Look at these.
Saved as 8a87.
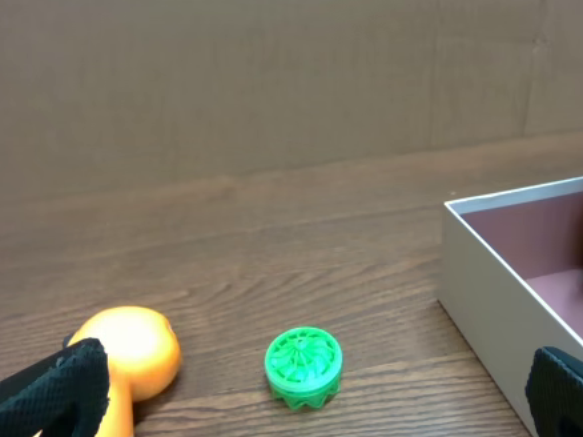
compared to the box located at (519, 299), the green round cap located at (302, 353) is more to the left in this shot.
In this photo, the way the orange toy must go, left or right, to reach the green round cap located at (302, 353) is right.
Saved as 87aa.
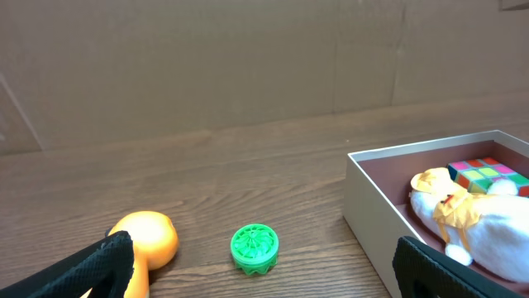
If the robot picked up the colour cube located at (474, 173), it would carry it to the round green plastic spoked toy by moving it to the left in the frame.
